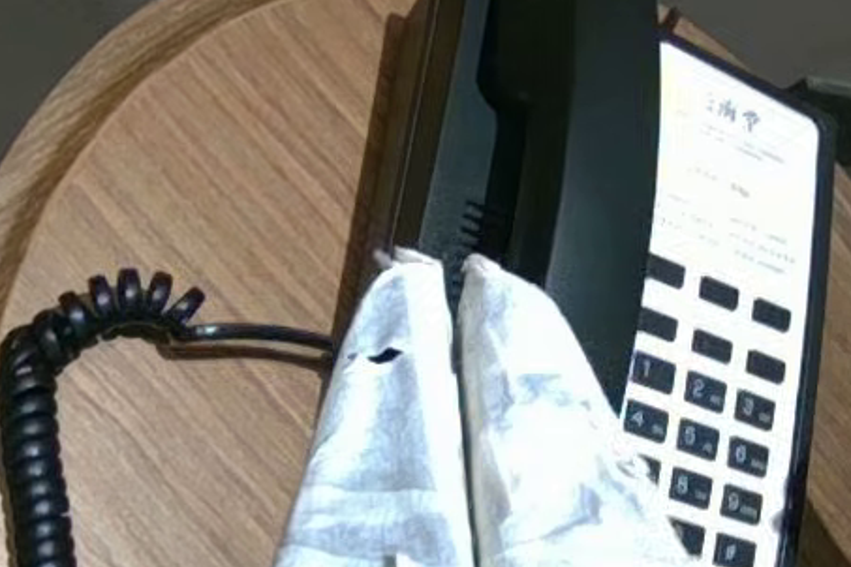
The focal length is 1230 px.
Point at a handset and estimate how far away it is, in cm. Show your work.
Position in the image: (570, 40)
Edges: (492, 174), (656, 177)
Size in the image = √((656 - 492)² + (177 - 174)²) = 164 px
Actual size ≈ 4.7 cm
Distance = focal length · actual size / size in the image = 1230 · 4.7 / 164 = 35.2 cm
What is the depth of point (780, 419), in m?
0.395
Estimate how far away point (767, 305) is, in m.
0.404
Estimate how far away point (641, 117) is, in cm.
35.5
